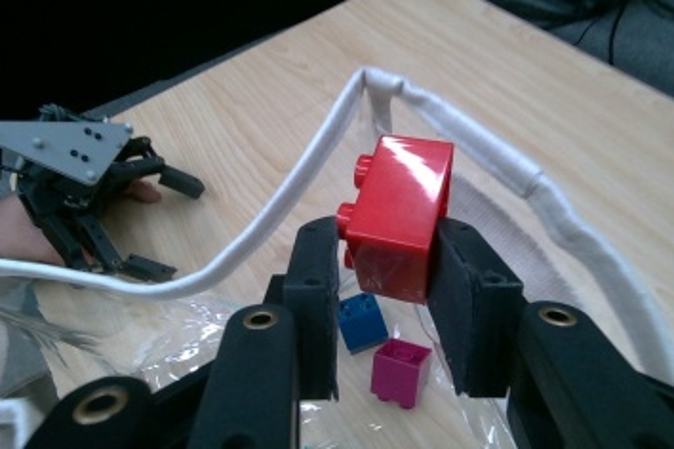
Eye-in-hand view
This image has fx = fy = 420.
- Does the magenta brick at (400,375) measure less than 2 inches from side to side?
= Yes.
